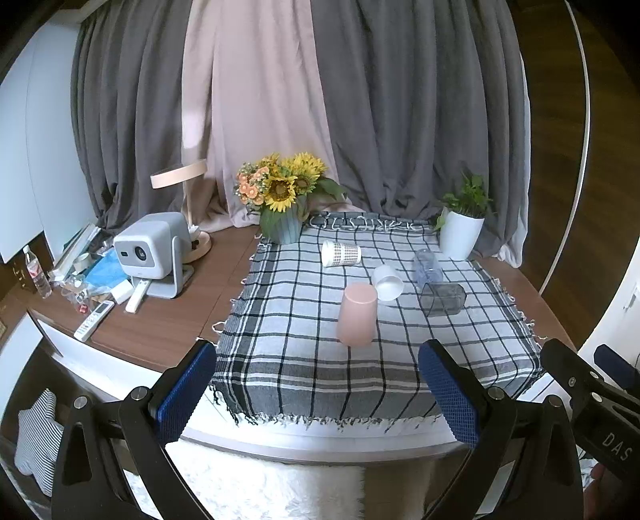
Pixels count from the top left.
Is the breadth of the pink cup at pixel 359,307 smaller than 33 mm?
no
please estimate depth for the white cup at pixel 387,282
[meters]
about 0.519 m
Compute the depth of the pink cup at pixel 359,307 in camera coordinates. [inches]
about 15.5 in
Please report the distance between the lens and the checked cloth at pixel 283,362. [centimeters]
about 40.9 cm
